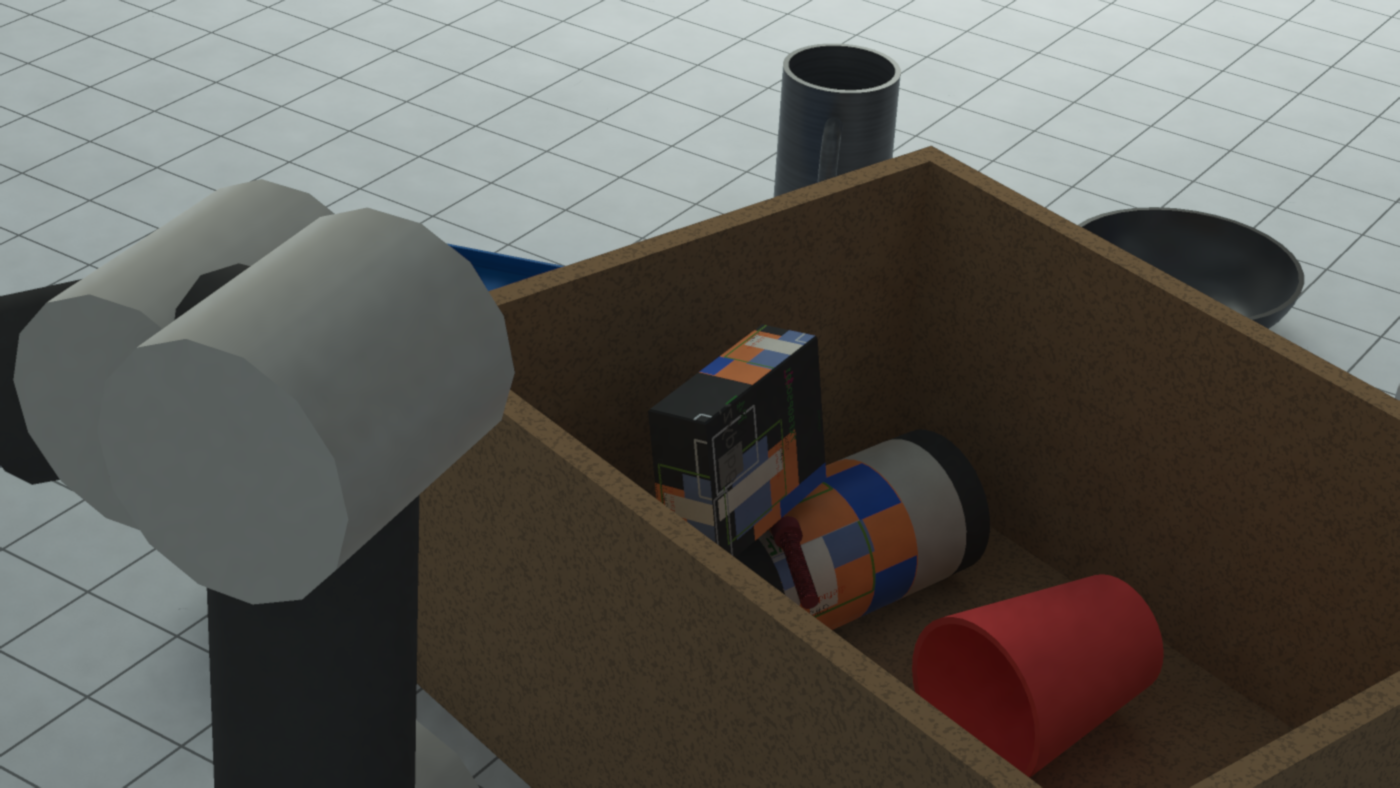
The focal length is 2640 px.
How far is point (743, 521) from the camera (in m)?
1.09
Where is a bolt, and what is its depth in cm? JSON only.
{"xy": [795, 559], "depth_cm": 110.3}
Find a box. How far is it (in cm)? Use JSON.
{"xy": [742, 438], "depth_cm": 107.8}
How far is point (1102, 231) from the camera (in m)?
1.47
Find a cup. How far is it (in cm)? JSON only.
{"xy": [1055, 658], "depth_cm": 106.4}
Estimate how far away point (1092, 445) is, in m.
1.19
